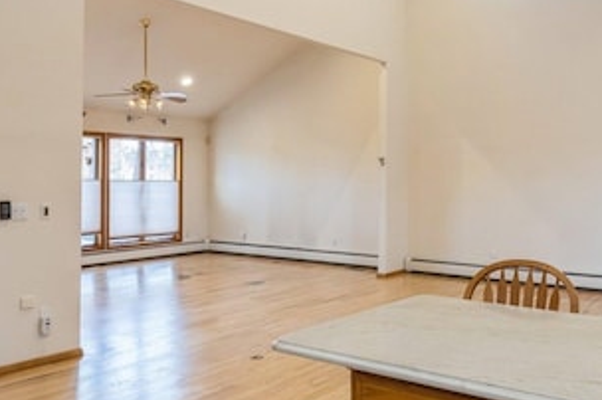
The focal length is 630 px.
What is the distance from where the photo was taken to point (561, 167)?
24.9ft

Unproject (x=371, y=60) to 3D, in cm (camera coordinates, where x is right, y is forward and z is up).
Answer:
(99, 865, 194)

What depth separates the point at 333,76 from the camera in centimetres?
982

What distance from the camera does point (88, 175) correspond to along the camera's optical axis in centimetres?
1007

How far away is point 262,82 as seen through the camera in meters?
10.7

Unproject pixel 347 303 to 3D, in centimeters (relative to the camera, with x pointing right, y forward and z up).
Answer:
(53, 692, -113)

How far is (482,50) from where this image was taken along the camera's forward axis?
819 centimetres

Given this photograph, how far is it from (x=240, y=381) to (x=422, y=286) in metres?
4.09

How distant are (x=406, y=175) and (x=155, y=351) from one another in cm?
490

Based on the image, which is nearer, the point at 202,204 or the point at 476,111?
the point at 476,111

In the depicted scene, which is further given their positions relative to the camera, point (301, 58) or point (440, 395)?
point (301, 58)

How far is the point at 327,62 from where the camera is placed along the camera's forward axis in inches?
389

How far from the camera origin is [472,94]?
833cm

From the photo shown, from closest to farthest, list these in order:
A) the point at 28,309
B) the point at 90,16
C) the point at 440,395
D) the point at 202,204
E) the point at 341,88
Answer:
the point at 440,395 → the point at 28,309 → the point at 90,16 → the point at 341,88 → the point at 202,204

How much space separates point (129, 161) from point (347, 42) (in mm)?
4666

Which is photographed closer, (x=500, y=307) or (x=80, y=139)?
(x=500, y=307)

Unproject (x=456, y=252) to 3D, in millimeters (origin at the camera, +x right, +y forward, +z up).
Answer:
(2163, 8578, -721)

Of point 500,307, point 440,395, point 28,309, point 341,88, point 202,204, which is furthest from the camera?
point 202,204

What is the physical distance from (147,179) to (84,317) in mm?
4757

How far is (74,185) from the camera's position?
488cm

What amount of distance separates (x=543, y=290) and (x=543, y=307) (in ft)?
0.23

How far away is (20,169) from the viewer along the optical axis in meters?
4.59

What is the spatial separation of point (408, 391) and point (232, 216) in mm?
9886
